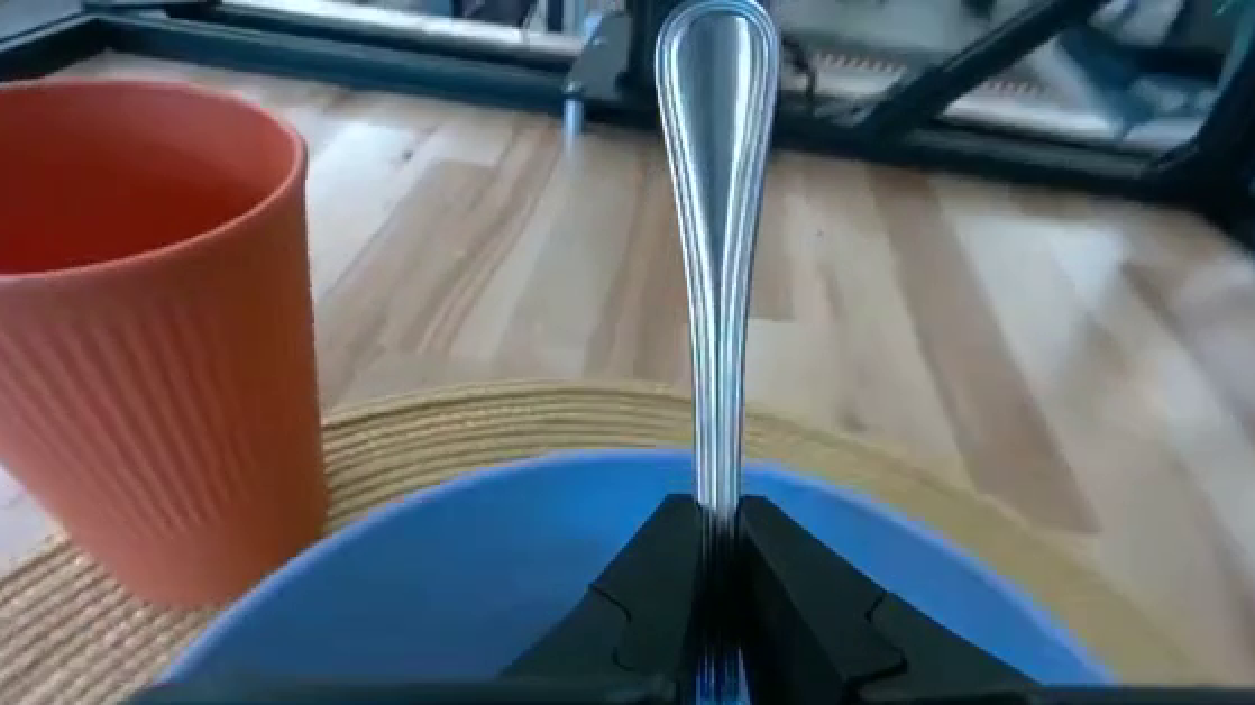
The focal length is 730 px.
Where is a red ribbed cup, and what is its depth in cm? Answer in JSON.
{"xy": [131, 315], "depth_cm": 12.3}
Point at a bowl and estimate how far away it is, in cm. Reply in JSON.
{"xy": [454, 560], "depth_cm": 13.6}
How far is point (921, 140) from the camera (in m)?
0.48
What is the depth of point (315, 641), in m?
0.12
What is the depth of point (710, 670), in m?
0.10
